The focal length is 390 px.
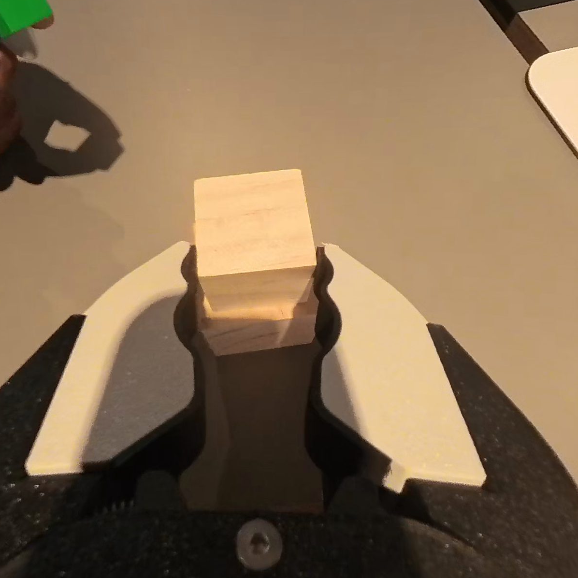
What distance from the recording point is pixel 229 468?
0.184 metres

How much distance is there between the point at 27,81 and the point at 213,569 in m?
0.341

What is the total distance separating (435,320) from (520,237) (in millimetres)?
75

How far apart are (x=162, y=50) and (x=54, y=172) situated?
0.127m

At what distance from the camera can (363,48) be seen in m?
0.287

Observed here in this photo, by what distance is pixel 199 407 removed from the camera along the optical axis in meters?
0.075

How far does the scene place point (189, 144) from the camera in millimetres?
250

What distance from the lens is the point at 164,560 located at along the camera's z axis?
4.7cm

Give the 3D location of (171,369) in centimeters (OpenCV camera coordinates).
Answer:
(-2.3, 1.6, 7.6)

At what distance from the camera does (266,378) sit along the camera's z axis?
200 mm

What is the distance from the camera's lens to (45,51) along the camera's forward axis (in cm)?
27.6

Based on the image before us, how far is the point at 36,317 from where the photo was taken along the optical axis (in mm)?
204

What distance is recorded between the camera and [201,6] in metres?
0.299

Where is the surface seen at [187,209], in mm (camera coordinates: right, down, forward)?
(-63, -49, 233)

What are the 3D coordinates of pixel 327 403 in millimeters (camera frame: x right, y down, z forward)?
(7, 21, 73)
